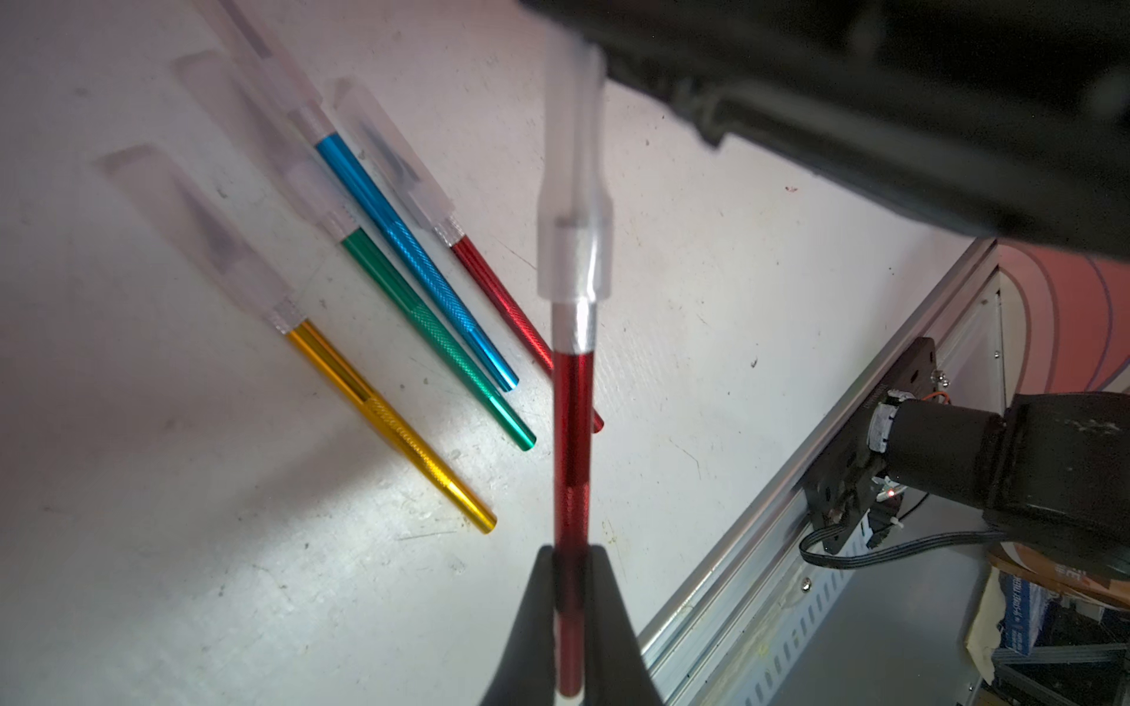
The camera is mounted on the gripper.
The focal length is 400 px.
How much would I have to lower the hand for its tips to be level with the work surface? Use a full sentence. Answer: The tool tip's height over the work surface is 65 mm.
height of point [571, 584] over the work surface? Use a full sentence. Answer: Point [571, 584] is 71 mm above the work surface.
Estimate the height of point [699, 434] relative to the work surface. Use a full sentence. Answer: Relative to the work surface, the height of point [699, 434] is 0 mm.
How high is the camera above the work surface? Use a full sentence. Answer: The lens's height over the work surface is 142 mm.
